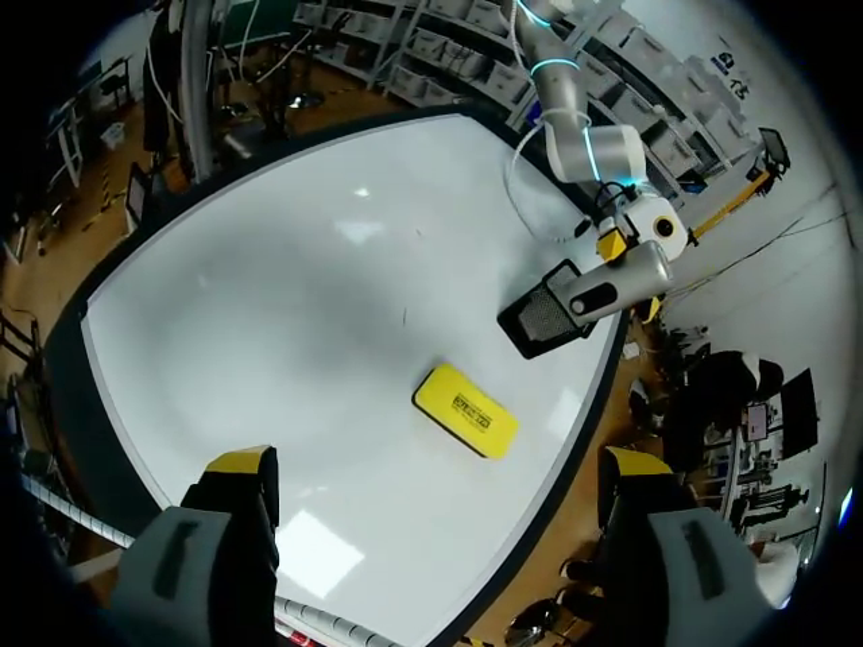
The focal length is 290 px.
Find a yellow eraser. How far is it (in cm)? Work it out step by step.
Pixel: (448, 398)
Edges: (452, 433), (483, 393)
Span in the image = √((483 − 452)² + (433 − 393)²) = 51 px
True span ≈ 5.0 cm
Depth = focal length × true span / span in the image = 290 × 5.0 / 51 = 28.4 cm
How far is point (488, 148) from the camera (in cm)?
53.8
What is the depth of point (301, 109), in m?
1.465
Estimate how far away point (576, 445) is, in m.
0.334
